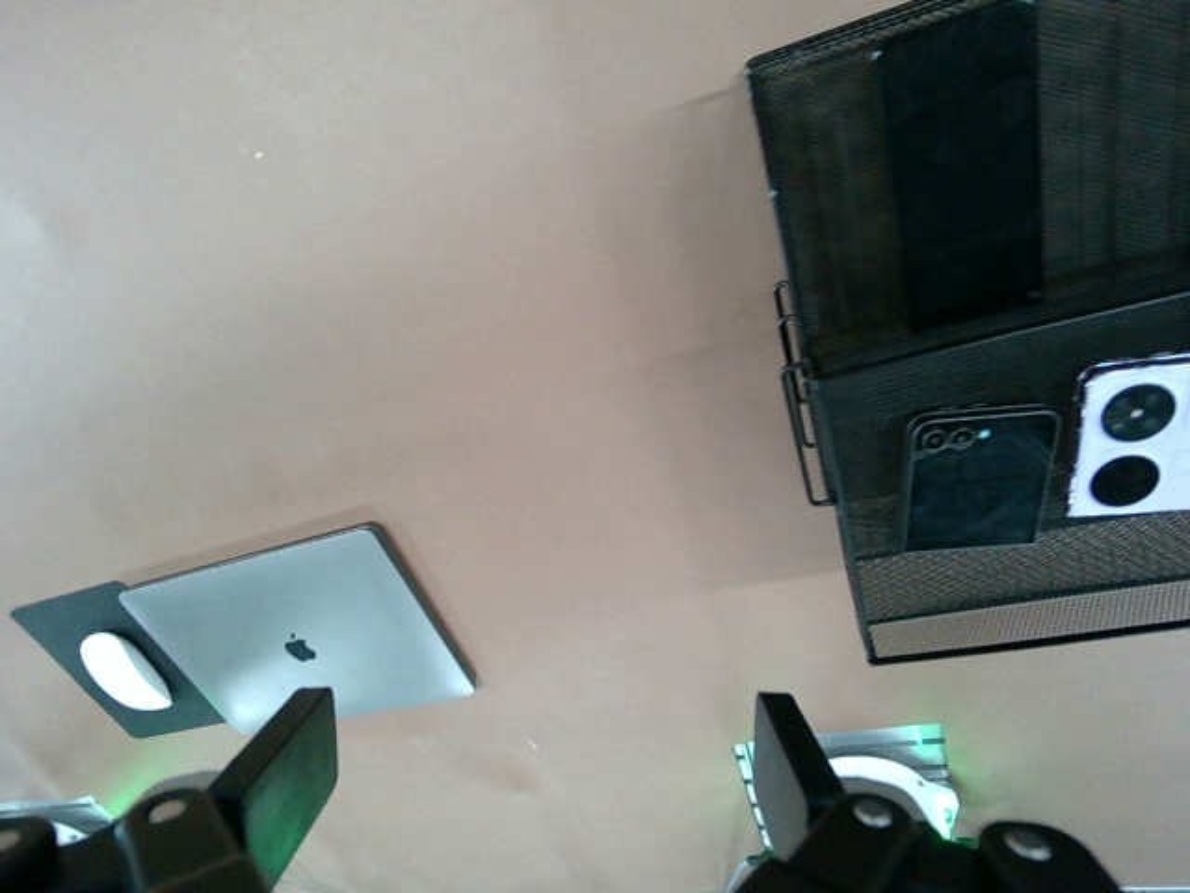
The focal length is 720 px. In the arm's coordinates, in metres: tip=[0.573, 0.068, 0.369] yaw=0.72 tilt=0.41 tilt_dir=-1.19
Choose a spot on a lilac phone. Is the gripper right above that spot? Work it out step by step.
Lilac phone: at (1131, 434)
Spot straight below the gripper: (654, 277)
Gap right in the image ≈ 0.245 m
Gap up in the image ≈ -0.033 m
Image right, in the arm's axes = (cos(yaw), sin(yaw)) = (cos(0.72), sin(0.72)) = (0.752, 0.659)
Image up, in the arm's axes = (-sin(yaw), cos(yaw)) = (-0.659, 0.752)
Move = gap right × image right + gap up × image up = 0.245 × (0.752, 0.659) + (-0.033) × (-0.659, 0.752) = (0.206, 0.137) m
Target = tip + move = (0.573, 0.068) + (0.206, 0.137) = (0.779, 0.205) m
Length of the move = √(0.206² + 0.137²) = 0.247 m
Lined up (within 0.02 m)? 0.247 ≥ 0.02, so no
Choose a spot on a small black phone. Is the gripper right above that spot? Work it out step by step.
Small black phone: at (978, 479)
Spot straight below the gripper: (654, 277)
Gap right in the image ≈ 0.179 m
Gap up in the image ≈ -0.063 m
Image right, in the arm's axes = (cos(yaw), sin(yaw)) = (cos(0.72), sin(0.72)) = (0.752, 0.659)
Image up, in the arm's axes = (-sin(yaw), cos(yaw)) = (-0.659, 0.752)
Move = gap right × image right + gap up × image up = 0.179 × (0.752, 0.659) + (-0.063) × (-0.659, 0.752) = (0.176, 0.071) m
Target = tip + move = (0.573, 0.068) + (0.176, 0.071) = (0.749, 0.139) m
Length of the move = √(0.176² + 0.071²) = 0.190 m
Lined up (within 0.02 m)? 0.190 ≥ 0.02, so no
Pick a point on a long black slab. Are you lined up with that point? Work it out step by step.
Long black slab: at (958, 164)
Spot straight below the gripper: (654, 277)
Gap right in the image ≈ 0.162 m
Gap up in the image ≈ 0.081 m
Image right, in the arm's axes = (cos(yaw), sin(yaw)) = (cos(0.72), sin(0.72)) = (0.752, 0.659)
Image up, in the arm's axes = (-sin(yaw), cos(yaw)) = (-0.659, 0.752)
Move = gap right × image right + gap up × image up = 0.162 × (0.752, 0.659) + 0.081 × (-0.659, 0.752) = (0.068, 0.168) m
Target = tip + move = (0.573, 0.068) + (0.068, 0.168) = (0.641, 0.236) m
Length of the move = √(0.068² + 0.168²) = 0.181 m
Lined up (within 0.02 m)? 0.181 ≥ 0.02, so no
